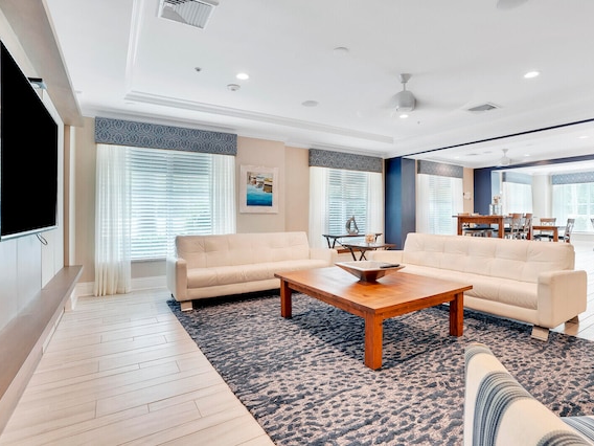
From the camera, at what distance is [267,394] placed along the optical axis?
201cm

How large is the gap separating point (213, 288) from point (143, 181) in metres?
2.05

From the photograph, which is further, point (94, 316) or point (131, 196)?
point (131, 196)

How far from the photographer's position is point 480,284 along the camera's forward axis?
3.18m

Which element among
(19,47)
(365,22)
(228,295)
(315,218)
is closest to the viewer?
(19,47)

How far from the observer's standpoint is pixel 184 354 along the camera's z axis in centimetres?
263

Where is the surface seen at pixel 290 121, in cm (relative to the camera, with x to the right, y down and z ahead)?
(-10, -160, 525)

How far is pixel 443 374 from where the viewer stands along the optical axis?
218 centimetres

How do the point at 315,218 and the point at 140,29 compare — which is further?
the point at 315,218

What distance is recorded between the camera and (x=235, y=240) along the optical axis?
465cm

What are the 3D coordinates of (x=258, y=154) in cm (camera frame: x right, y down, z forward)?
(-65, -118, 573)

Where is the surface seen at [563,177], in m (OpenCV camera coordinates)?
(8.95, -1.53, 10.81)

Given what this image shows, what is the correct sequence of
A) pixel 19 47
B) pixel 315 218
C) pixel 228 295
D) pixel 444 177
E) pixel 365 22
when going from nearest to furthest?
1. pixel 19 47
2. pixel 365 22
3. pixel 228 295
4. pixel 315 218
5. pixel 444 177

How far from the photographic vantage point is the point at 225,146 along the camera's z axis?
5353 millimetres

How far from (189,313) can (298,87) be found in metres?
2.87

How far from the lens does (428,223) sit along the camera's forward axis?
810cm

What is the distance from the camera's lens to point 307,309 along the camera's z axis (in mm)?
3744

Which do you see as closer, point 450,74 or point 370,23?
point 370,23

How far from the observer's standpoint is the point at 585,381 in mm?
2037

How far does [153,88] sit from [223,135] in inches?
58.1

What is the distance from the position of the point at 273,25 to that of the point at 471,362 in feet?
9.01

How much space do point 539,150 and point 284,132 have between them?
20.1 ft

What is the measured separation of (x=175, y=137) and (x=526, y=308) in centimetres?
483
